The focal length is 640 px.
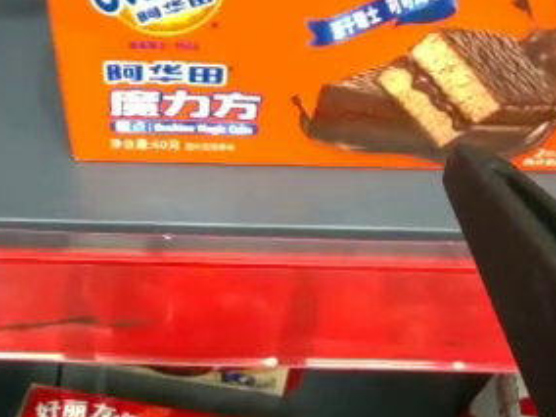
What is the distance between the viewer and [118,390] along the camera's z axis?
59.6 cm

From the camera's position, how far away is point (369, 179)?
232mm

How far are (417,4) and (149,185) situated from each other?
0.102 meters

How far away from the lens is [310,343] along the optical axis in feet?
0.729

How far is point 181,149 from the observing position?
0.726ft

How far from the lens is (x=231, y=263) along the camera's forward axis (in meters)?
0.205

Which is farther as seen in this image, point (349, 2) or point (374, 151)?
point (374, 151)

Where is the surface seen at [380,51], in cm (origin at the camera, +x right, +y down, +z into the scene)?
(3.0, -4.7, 19.7)

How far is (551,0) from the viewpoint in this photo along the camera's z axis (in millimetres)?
188

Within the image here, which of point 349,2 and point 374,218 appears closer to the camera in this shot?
point 349,2

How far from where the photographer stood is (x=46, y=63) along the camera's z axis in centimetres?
25.7

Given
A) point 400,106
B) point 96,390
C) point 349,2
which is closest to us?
point 349,2

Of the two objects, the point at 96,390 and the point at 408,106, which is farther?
the point at 96,390

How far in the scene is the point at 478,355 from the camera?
0.232 metres

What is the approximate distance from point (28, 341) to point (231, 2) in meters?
0.128

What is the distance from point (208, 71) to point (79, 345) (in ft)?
0.331

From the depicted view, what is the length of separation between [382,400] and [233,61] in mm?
502

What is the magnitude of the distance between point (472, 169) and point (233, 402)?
0.531 m

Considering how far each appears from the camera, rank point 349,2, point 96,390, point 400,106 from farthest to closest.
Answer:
1. point 96,390
2. point 400,106
3. point 349,2

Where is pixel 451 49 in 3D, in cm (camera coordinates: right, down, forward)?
(5.0, -4.7, 19.8)

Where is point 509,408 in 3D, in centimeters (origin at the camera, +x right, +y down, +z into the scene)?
(16.8, 14.8, 52.1)

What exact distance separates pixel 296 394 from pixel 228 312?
0.437 meters

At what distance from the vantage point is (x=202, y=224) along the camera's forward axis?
0.211 metres
